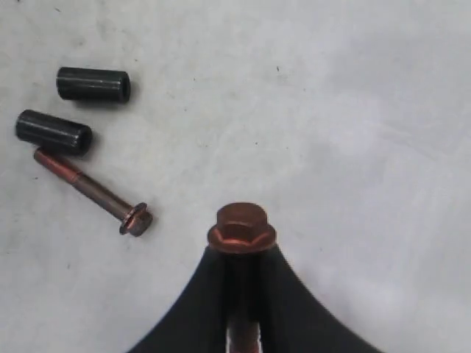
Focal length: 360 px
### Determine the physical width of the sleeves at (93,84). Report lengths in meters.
0.016 meters.

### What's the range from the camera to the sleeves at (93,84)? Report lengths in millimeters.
188 millimeters.

